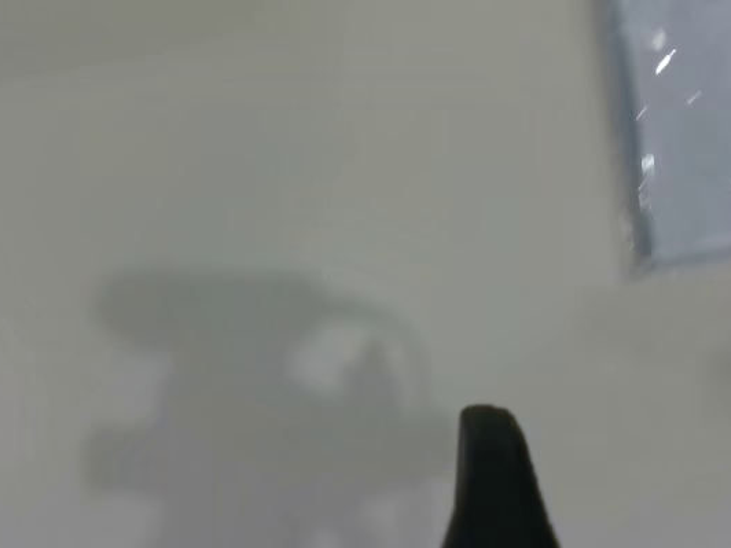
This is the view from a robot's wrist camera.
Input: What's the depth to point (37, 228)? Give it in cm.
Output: That's 37.0cm.
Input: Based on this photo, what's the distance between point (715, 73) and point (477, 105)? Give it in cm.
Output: roughly 12.0cm
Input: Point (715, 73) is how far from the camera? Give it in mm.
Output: I'd estimate 417mm.
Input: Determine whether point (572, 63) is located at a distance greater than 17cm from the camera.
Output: Yes.
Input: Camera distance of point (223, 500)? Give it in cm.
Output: Looks like 37.3cm.
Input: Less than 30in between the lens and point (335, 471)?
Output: Yes.
